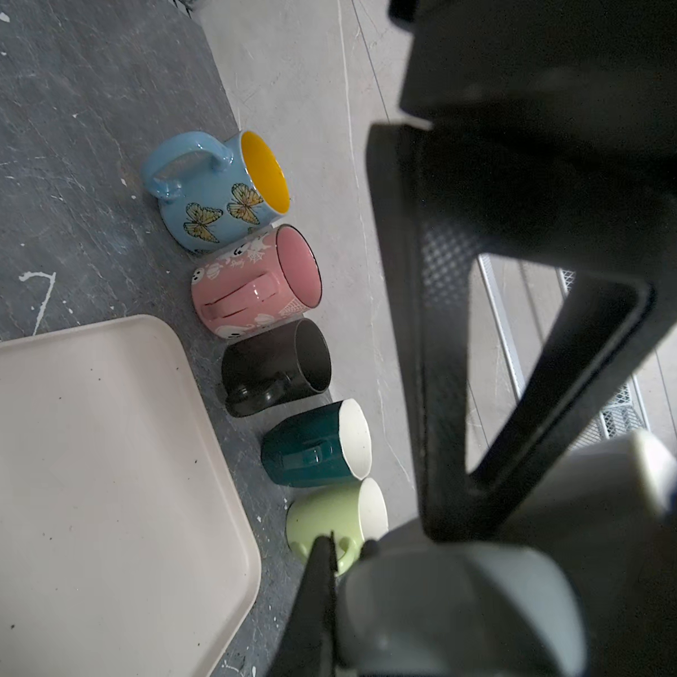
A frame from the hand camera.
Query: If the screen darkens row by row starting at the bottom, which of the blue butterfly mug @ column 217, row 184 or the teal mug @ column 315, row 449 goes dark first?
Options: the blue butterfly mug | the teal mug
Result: the teal mug
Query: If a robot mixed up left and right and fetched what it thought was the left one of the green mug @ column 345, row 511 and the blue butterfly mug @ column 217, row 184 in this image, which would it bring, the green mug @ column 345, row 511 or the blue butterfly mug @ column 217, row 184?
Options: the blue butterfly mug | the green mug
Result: the green mug
